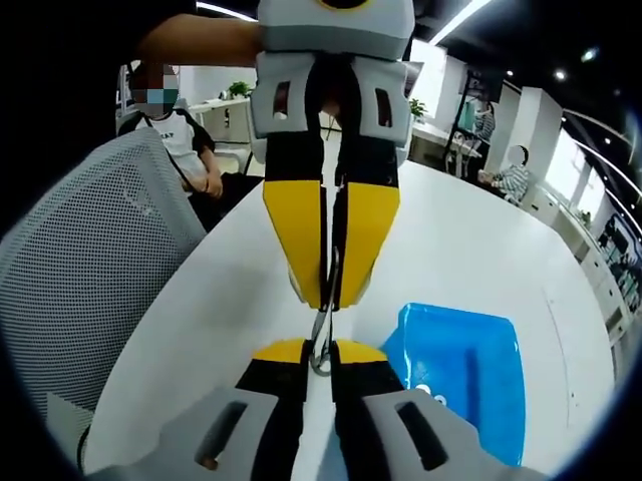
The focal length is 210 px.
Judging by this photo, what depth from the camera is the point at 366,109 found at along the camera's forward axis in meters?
0.079

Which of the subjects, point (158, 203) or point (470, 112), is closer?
point (158, 203)

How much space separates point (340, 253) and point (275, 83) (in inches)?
3.31

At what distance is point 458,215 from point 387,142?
0.386 metres

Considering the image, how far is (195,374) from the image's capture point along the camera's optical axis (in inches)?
4.69

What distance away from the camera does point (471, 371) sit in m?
0.137

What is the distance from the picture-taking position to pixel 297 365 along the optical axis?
3.05 inches

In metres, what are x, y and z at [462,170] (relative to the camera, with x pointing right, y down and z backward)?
(1.470, -0.774, -1.766)

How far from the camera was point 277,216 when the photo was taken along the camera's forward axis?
0.236 ft

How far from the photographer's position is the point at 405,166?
1.781 ft

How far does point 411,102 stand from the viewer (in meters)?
2.278

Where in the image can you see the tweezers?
(322, 330)

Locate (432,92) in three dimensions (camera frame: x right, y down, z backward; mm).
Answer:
(2017, -2785, -2734)

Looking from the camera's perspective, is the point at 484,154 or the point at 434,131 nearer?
the point at 484,154

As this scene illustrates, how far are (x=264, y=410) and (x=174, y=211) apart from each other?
23.5cm

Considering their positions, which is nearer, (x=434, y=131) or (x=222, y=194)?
(x=222, y=194)

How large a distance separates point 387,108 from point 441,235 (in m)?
0.279

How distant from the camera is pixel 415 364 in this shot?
0.148m
